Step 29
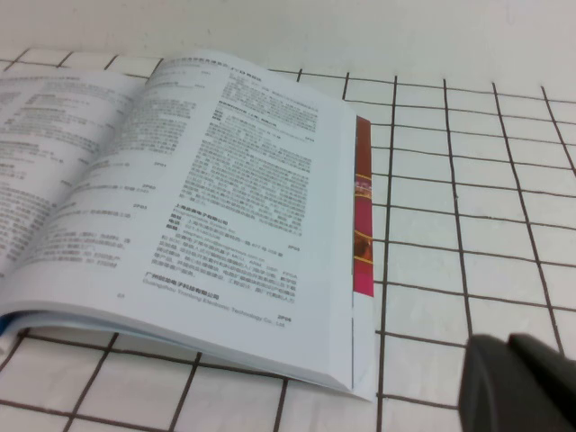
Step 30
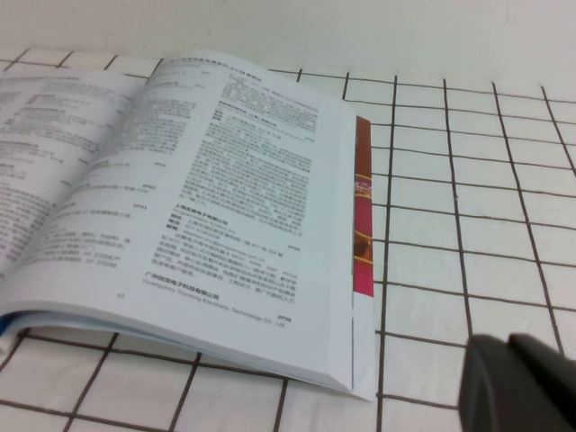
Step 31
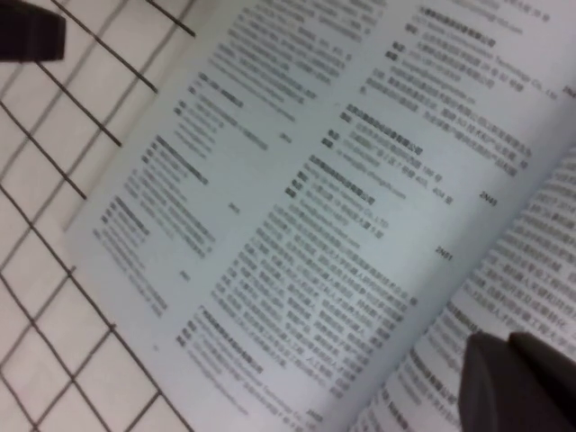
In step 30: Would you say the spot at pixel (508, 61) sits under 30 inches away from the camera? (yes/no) yes
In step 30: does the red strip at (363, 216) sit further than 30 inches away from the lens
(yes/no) no
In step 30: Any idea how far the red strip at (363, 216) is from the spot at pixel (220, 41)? Best guess: 11.3 inches.
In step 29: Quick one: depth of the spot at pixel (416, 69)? It's roughly 22.1 inches from the lens.
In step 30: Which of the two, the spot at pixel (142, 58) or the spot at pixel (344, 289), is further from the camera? It's the spot at pixel (142, 58).
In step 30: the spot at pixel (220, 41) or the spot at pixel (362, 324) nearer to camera That would be the spot at pixel (362, 324).
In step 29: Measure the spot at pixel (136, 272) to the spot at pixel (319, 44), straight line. Looks like 14.5 inches.
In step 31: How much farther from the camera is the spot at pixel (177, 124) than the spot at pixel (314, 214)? Close to 2.0 inches.
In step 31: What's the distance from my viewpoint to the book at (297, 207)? Roughly 10.7 inches.
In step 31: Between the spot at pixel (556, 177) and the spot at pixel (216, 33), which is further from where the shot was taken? The spot at pixel (216, 33), by depth.
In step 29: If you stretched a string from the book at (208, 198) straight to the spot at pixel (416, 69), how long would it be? I'd say 12.9 inches.
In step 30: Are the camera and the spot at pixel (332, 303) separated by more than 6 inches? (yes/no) yes
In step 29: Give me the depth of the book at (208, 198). It's about 13.0 inches away.
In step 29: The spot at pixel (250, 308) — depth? I'd say 11.7 inches.
